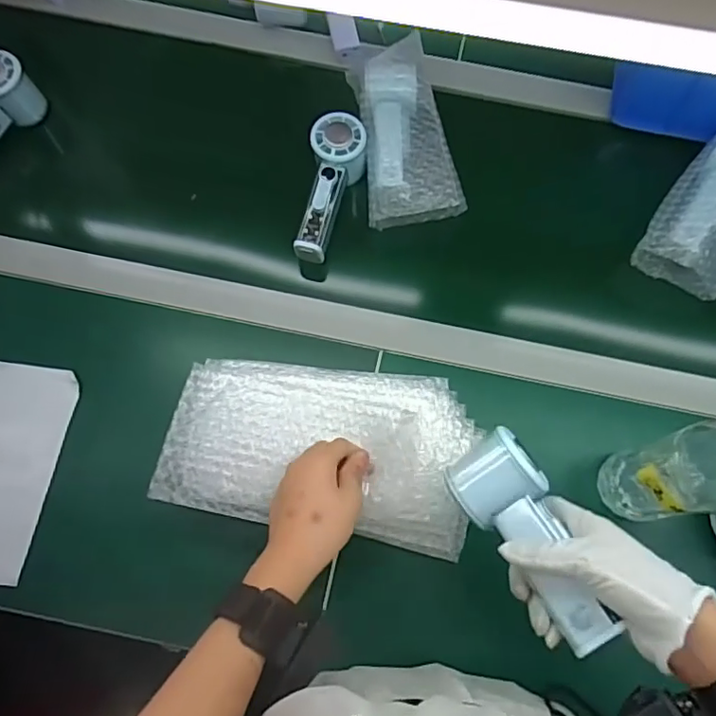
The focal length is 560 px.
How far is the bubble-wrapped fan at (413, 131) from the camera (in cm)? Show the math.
Endpoints: (373, 55), (420, 222)
Physical size ≈ 19.0 cm
Size in the image = √((420 - 373)² + (222 - 55)²) = 173 px
Distance = focal length × physical size / size in the image = 560 × 19.0 / 173 = 61.5 cm
